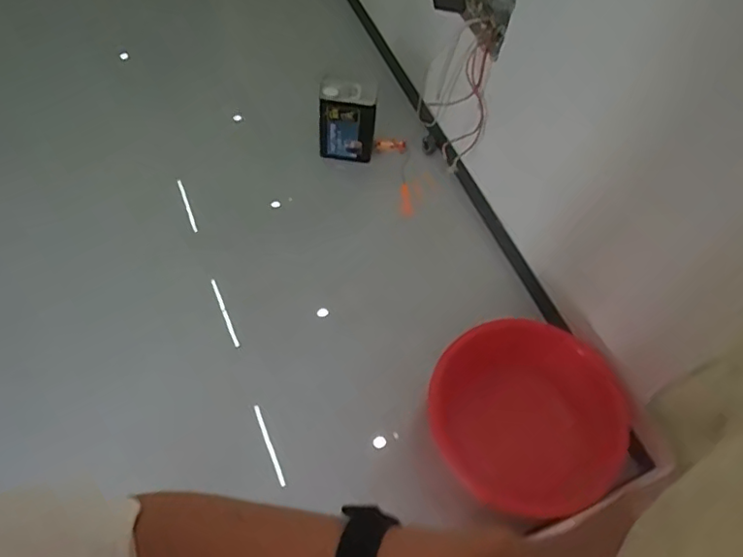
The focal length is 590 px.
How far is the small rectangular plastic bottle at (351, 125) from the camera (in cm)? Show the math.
Edge pixels: (346, 79), (347, 161)
Physical size ≈ 26.4 cm
Size in the image = √((347 − 346)² + (161 − 79)²) = 82 px
Distance from the camera = focal length × physical size ÷ size in the image = 590 × 26.4 ÷ 82 = 190.0 cm
